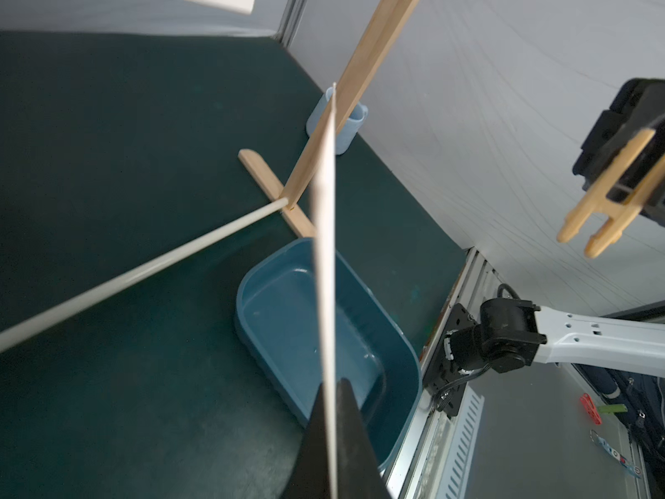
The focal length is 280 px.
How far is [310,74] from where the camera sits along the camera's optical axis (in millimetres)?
758

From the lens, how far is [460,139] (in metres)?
0.621

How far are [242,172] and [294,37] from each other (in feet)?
1.624

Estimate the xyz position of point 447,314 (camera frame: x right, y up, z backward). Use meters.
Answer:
(0.223, -0.117, -0.543)

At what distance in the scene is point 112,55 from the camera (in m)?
0.433

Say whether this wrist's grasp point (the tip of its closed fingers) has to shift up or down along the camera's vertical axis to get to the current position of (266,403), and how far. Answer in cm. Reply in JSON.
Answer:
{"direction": "down", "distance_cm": 11.7}

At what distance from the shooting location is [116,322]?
28.9cm

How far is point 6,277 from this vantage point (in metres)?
0.264

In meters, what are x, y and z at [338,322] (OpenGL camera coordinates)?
(0.009, -0.099, -0.412)

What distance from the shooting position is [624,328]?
0.383 meters

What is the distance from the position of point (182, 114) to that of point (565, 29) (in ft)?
2.129

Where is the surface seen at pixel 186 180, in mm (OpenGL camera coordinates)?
(-210, 93, -401)

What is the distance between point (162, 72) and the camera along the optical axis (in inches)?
18.43

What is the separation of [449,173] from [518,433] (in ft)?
1.660

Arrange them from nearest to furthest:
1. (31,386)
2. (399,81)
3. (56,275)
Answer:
(31,386) → (56,275) → (399,81)

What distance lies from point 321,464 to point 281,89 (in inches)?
26.60

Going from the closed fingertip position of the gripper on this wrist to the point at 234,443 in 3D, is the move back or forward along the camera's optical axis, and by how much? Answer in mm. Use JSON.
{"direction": "forward", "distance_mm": 198}

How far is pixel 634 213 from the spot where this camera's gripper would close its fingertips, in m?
0.217

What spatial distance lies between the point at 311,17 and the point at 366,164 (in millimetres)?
391

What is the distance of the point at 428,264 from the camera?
58.9cm

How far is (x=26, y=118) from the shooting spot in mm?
332

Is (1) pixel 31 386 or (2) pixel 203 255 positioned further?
(2) pixel 203 255

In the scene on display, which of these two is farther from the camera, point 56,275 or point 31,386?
point 56,275

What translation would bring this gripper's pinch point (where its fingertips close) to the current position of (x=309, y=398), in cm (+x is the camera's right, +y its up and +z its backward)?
(-2.8, -12.5, -25.4)

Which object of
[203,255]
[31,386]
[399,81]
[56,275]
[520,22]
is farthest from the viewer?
[399,81]

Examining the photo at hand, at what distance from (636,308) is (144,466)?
862mm

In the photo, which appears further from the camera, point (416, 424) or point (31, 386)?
point (416, 424)
